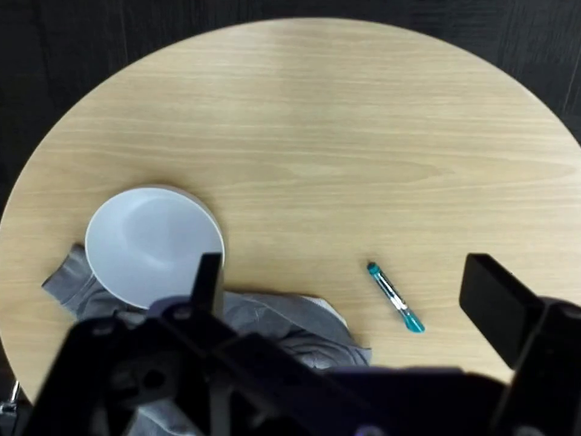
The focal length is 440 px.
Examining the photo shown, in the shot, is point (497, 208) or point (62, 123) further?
point (497, 208)

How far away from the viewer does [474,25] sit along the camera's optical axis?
1.360 metres

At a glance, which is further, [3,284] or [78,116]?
[3,284]

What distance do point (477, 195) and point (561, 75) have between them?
1102 millimetres

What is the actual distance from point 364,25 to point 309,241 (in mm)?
277

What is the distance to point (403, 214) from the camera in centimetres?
60.4

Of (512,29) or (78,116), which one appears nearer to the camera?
(78,116)

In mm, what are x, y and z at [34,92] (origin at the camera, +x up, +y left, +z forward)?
(396, 809, 1353)

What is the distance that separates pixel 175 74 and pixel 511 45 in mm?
1237

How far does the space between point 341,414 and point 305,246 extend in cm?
54.5

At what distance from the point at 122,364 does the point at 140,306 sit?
515mm

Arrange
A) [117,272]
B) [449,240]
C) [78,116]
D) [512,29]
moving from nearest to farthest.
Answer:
[78,116] → [117,272] → [449,240] → [512,29]

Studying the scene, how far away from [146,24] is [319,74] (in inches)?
39.07

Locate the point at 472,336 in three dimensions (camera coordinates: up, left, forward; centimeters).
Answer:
(-17.9, -27.4, 69.3)

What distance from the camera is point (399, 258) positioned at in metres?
0.632

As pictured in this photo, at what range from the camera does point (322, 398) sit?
0.255 ft

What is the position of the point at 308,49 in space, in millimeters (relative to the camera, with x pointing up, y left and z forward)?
(192, -20, 510)

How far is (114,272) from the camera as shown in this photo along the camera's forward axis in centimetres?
56.7

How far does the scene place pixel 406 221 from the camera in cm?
60.9

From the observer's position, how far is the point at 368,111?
0.544 m

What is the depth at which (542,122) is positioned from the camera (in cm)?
56.2

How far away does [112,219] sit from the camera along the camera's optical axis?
0.556m

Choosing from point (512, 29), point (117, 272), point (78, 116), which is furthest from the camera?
point (512, 29)
